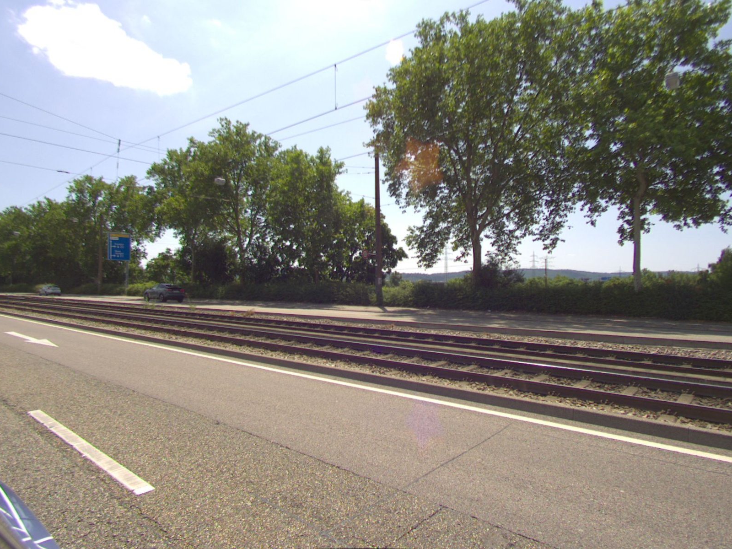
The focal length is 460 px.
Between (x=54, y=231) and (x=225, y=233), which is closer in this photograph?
(x=225, y=233)

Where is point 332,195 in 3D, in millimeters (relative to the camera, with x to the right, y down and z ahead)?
(-2737, -6284, 37209)

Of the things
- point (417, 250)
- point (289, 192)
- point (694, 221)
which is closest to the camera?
point (694, 221)

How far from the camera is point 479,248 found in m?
29.0

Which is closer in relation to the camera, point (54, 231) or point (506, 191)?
point (506, 191)

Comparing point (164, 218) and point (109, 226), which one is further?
point (109, 226)

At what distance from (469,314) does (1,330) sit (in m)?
20.3

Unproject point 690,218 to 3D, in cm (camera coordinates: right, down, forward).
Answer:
(1763, -295, 2470)

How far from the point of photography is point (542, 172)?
2651 cm

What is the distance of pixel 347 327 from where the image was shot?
15.2 m

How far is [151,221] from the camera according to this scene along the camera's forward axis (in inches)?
1920

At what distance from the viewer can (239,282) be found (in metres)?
44.6

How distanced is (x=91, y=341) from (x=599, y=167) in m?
25.7

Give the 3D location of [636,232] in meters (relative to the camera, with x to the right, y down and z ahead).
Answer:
(13.65, -2.06, 22.99)

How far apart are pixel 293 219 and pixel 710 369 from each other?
35588 mm

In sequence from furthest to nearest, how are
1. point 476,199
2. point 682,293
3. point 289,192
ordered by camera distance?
point 289,192 > point 476,199 > point 682,293

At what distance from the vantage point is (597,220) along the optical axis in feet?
88.5

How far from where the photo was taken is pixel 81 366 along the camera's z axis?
8205 millimetres

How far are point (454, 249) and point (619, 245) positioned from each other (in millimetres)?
10755

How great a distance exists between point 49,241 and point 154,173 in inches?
948

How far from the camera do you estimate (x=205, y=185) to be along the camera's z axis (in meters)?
40.9

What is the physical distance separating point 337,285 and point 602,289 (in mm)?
19231

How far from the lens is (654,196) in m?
23.1
